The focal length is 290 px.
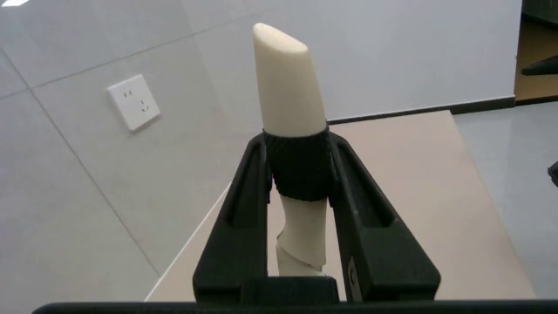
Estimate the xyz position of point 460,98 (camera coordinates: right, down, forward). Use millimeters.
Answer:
(1298, -451, 2026)

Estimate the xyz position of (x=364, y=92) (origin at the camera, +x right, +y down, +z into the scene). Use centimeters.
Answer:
(61.0, -48.4, 201.6)

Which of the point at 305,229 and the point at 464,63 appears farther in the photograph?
the point at 464,63

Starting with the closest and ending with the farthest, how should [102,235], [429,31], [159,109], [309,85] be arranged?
[309,85]
[102,235]
[159,109]
[429,31]

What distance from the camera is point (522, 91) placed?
6.946 ft

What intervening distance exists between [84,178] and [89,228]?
0.283 feet

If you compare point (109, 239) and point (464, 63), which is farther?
point (464, 63)

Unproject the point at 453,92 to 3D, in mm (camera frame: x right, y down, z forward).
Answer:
(1235, -483, 2004)

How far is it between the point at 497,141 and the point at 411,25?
0.930 metres

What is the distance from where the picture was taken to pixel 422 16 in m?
1.757

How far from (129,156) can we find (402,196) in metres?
0.570

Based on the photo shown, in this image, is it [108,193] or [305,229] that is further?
[108,193]

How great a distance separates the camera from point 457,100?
2034 millimetres

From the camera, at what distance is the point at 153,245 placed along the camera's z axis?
23.92 inches

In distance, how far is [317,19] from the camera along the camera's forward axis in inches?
70.15

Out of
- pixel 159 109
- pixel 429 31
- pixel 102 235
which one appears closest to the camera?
pixel 102 235

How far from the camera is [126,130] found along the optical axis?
0.589 m

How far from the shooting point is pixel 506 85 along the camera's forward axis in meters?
1.975

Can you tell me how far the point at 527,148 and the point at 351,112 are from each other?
107.5cm

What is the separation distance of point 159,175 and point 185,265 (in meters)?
0.210

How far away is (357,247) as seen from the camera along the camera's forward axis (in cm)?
7.5

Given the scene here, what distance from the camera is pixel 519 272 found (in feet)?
1.345

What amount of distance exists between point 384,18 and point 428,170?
1478 mm
